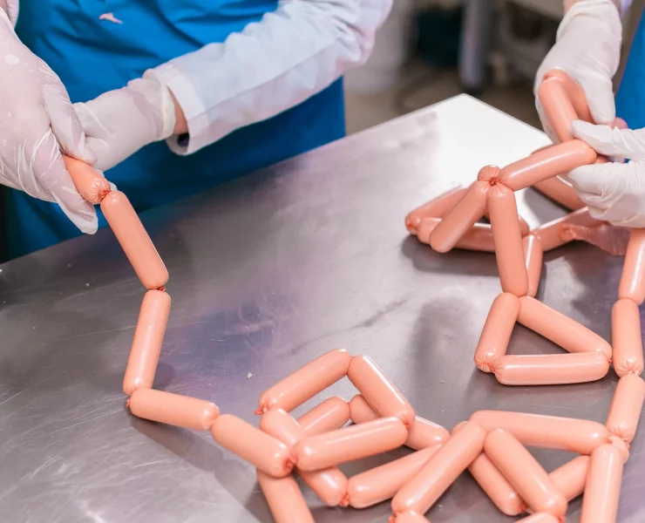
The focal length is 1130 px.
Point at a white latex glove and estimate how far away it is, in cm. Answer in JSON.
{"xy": [127, 119], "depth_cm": 119.8}
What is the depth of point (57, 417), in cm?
105.0
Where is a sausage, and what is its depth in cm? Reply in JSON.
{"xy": [545, 430], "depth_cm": 99.2}
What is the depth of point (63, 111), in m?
1.11
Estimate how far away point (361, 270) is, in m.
1.21
